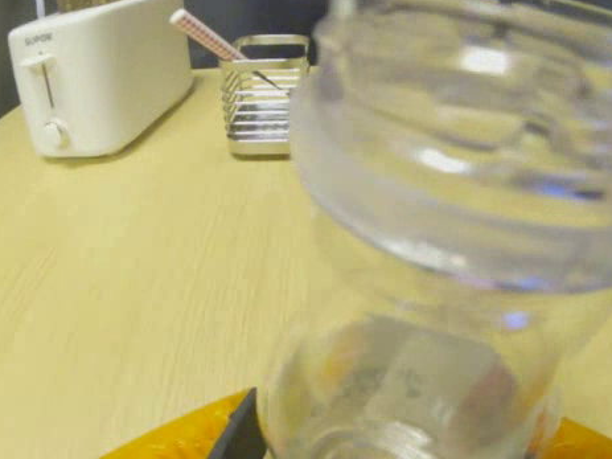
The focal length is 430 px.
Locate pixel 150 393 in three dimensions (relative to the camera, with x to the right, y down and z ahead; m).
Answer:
(-0.081, 0.091, 0.192)

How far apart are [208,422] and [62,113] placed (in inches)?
13.01

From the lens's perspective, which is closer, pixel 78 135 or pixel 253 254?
pixel 253 254

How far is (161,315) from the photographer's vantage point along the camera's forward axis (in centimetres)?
23.4

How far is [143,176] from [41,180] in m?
0.12

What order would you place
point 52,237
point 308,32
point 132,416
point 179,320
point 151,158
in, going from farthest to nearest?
point 308,32 → point 151,158 → point 52,237 → point 179,320 → point 132,416

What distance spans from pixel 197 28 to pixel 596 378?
36.2 cm

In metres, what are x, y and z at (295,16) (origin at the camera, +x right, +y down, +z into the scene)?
(-0.034, -0.417, 0.665)

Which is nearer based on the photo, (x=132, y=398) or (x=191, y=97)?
(x=132, y=398)

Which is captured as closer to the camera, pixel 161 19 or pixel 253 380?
pixel 253 380

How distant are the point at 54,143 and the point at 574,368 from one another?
447 millimetres

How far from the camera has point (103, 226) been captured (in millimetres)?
299

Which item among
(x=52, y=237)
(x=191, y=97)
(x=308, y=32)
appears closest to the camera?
(x=52, y=237)

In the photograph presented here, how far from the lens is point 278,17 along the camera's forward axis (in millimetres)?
668

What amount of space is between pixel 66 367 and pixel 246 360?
0.10 meters

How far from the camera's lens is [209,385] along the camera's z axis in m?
0.20

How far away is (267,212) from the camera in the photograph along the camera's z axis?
0.31 metres

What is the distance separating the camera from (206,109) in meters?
0.46

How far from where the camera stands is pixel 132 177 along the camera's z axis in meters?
0.35

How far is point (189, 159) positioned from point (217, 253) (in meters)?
0.14

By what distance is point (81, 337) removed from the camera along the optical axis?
21.9 centimetres

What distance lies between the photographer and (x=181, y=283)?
0.833 ft

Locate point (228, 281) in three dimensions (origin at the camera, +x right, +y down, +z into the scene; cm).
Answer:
(-4.7, 3.5, 25.6)
